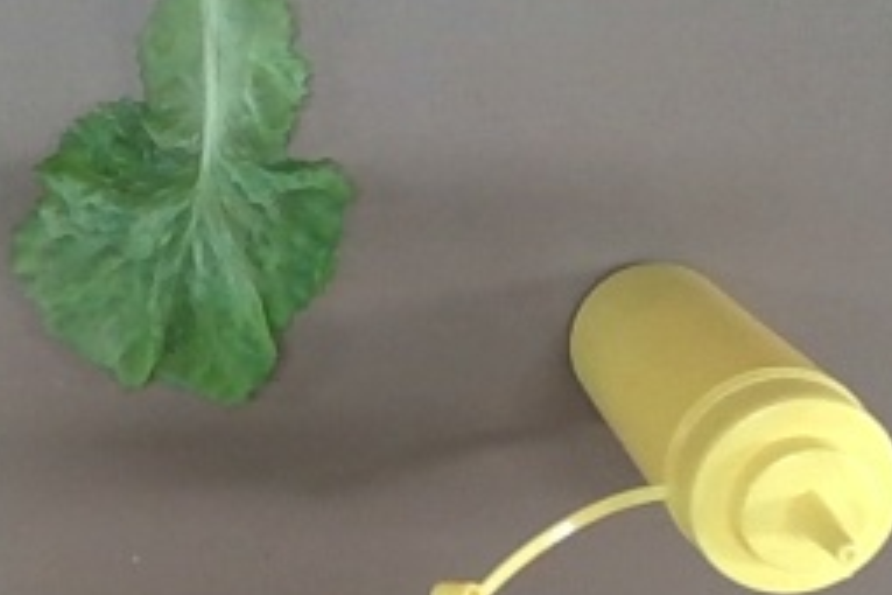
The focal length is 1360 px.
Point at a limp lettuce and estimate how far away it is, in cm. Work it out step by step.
Pixel: (187, 197)
Endpoints: (92, 359), (305, 59)
Span in the image = √((305 - 92)² + (359 - 59)²) = 368 px
Real span ≈ 14.0 cm
Distance = focal length · real span / span in the image = 1360 · 14.0 / 368 = 51.7 cm
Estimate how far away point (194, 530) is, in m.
0.563
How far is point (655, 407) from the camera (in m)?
0.427
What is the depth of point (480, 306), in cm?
53.7
